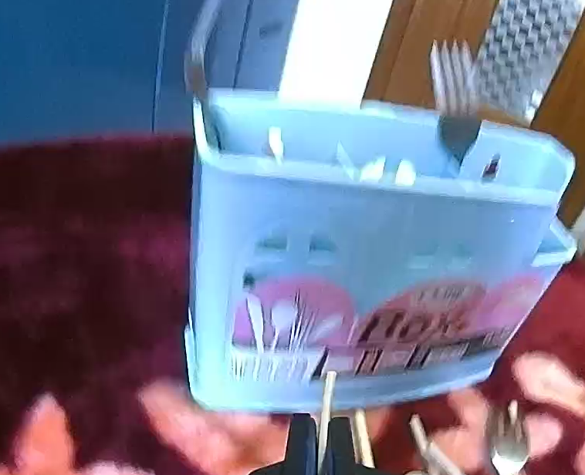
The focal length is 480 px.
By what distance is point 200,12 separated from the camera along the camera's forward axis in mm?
931

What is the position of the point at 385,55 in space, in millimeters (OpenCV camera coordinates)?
(295, -614, 1478)

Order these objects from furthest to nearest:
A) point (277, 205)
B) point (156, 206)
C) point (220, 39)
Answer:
1. point (220, 39)
2. point (156, 206)
3. point (277, 205)

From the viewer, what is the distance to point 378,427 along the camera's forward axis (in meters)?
0.23

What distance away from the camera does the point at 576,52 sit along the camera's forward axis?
1.23 m

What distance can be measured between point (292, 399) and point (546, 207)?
154 mm

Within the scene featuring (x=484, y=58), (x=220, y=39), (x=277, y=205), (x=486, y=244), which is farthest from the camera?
(x=484, y=58)

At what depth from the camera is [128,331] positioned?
0.26m

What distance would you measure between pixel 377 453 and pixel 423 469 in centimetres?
2.6

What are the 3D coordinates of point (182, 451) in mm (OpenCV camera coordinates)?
(-54, 100, 206)

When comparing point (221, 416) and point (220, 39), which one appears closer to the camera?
point (221, 416)

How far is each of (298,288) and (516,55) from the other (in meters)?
1.48

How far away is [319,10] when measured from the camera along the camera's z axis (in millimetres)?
1471

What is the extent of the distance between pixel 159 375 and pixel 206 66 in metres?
0.98

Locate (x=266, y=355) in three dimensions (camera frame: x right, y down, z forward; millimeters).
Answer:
(-12, 53, 208)

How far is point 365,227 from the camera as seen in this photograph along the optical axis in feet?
0.56

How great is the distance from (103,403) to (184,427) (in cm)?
4.5

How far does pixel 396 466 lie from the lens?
0.708 feet

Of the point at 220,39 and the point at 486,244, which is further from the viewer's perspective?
the point at 220,39

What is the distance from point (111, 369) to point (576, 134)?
1.59 meters

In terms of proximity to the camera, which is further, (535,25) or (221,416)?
(535,25)

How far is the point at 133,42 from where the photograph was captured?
0.76m

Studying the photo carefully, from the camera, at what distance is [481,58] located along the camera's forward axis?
4.517 ft
